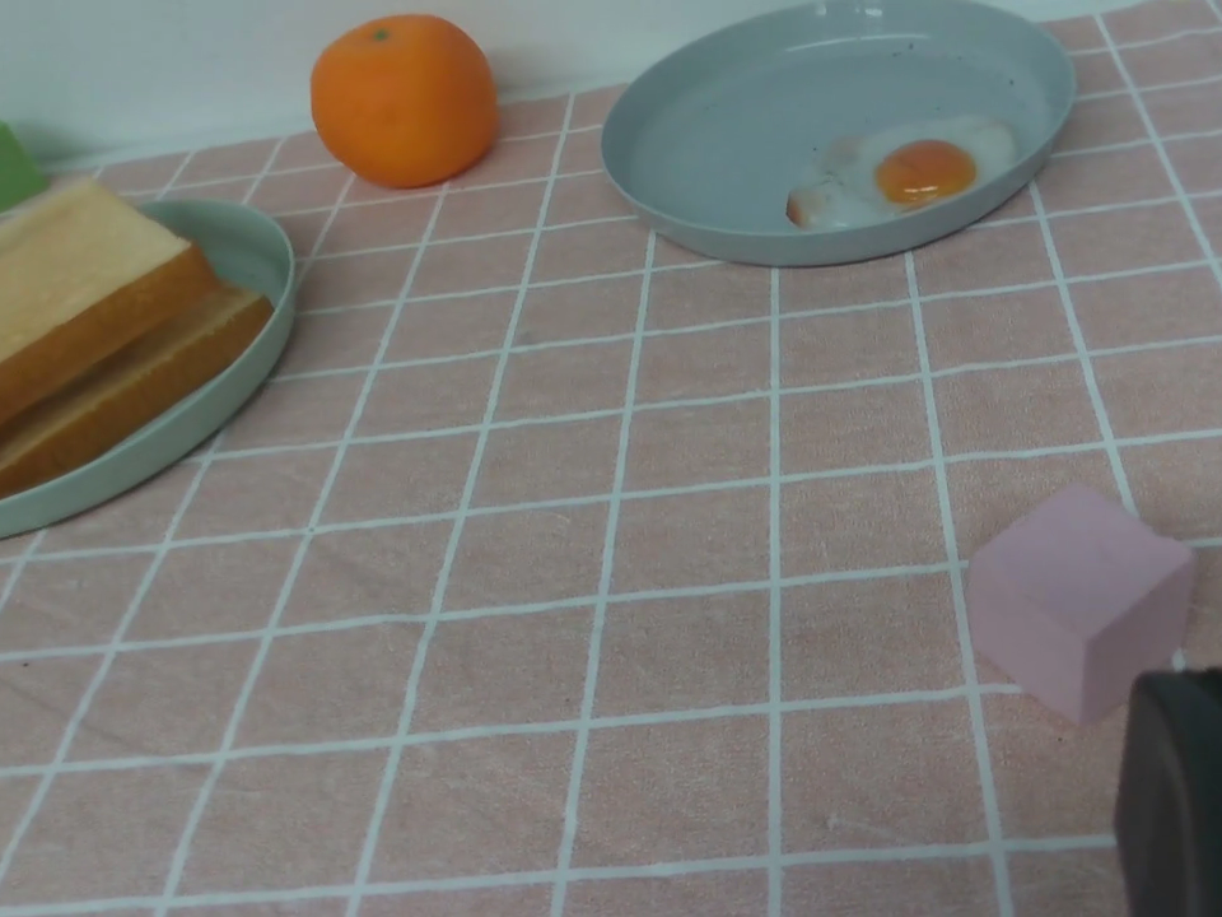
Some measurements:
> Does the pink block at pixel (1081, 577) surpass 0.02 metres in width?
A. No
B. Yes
B
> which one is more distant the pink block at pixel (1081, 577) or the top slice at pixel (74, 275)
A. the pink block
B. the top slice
B
